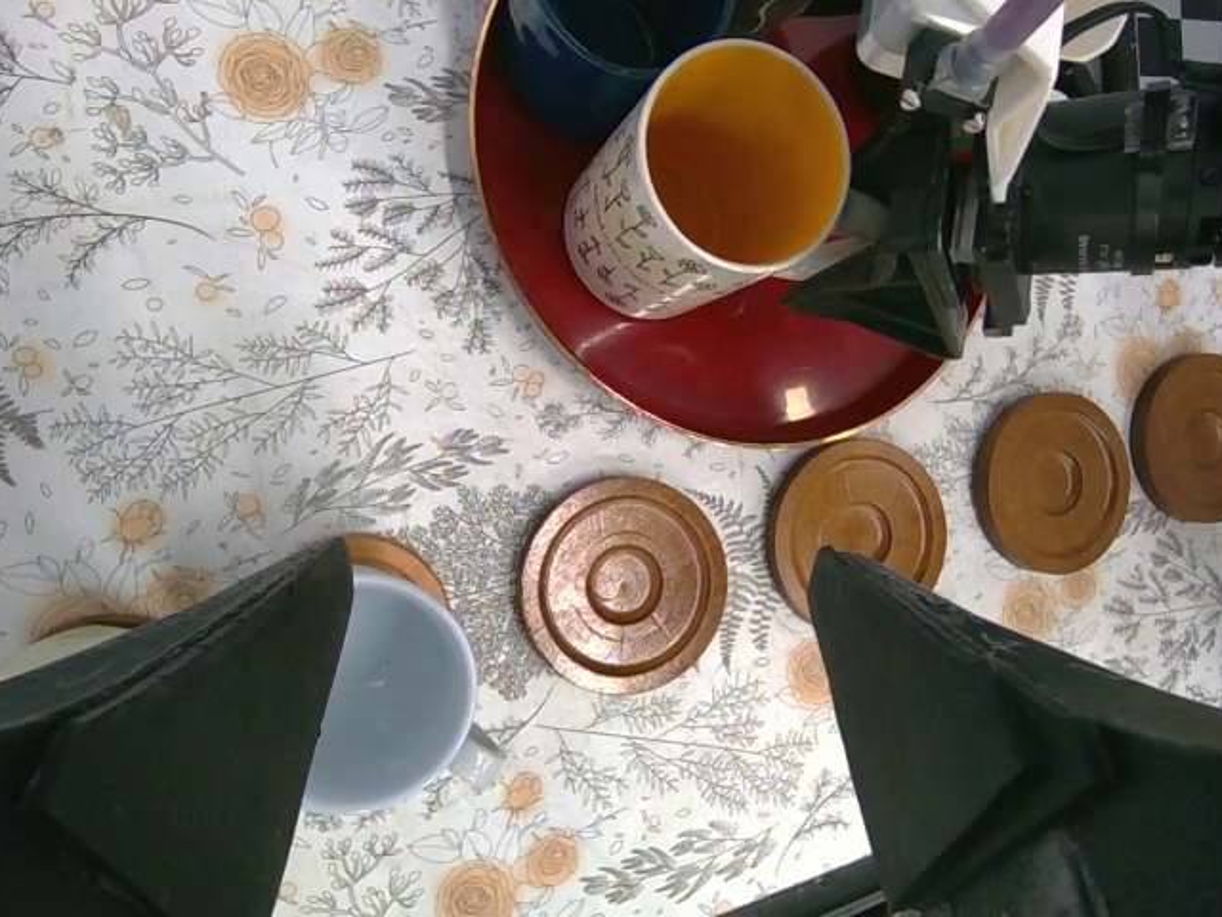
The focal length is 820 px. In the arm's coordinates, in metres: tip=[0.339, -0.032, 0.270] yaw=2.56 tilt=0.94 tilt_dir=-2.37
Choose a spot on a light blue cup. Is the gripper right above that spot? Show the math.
Light blue cup: at (401, 736)
Going straight down, the gripper lands at: (440, 523)
Offset right in the image ≈ -0.023 m
Offset up in the image ≈ -0.076 m
Image right, in the arm's axes = (cos(yaw), sin(yaw)) = (cos(2.56), sin(2.56)) = (-0.836, 0.549)
Image up, in the arm's axes = (-sin(yaw), cos(yaw)) = (-0.549, -0.836)
Move = offset right × image right + offset up × image up = -0.023 × (-0.836, 0.549) + (-0.076) × (-0.549, -0.836) = (0.061, 0.051) m
New position = tip + move = (0.339, -0.032) + (0.061, 0.051) = (0.400, 0.019) m
Length of the move = √(0.061² + 0.051²) = 0.080 m
Lined up (within 0.02 m)? 0.080 ≥ 0.02, so no
